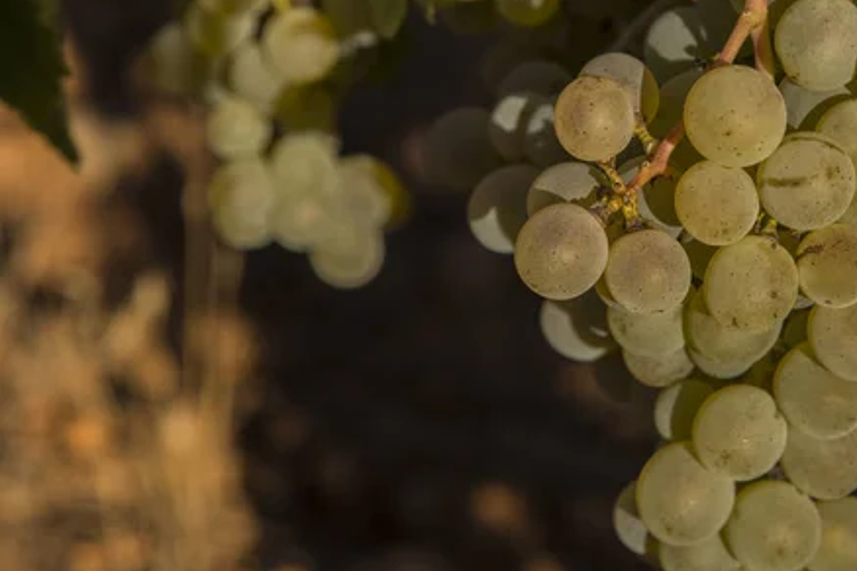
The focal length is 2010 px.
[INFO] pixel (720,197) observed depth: 11.2 inches.
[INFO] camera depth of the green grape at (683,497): 12.2 inches.
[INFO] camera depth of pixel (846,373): 11.6 inches.
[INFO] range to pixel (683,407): 12.4 inches.
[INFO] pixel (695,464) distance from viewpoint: 12.3 inches.
